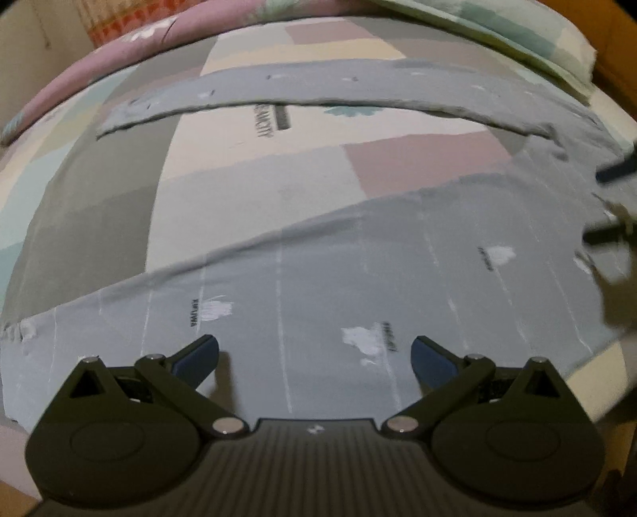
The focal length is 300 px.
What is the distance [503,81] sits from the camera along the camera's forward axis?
1.137 feet

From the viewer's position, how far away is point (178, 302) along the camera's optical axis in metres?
0.181

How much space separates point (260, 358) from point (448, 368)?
10.0 centimetres

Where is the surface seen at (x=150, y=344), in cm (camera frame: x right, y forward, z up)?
(-10.7, 16.8, -4.9)

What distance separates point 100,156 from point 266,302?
343 mm

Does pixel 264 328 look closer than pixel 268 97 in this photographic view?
Yes

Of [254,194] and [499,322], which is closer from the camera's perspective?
[499,322]

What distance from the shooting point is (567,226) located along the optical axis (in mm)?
187

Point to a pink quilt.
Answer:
(119, 47)

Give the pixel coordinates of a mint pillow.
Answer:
[517, 35]

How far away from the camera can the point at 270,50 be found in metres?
0.442

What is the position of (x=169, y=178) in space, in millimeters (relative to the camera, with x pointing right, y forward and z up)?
(-139, 251, 87)

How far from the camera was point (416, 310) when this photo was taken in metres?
0.166

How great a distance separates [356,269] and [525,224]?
14.5 cm

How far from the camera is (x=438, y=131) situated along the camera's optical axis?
10.45 inches

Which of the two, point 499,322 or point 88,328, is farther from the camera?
point 88,328

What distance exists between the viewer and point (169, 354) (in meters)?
0.163

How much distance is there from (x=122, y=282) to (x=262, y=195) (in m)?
0.130

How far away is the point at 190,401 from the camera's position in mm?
69
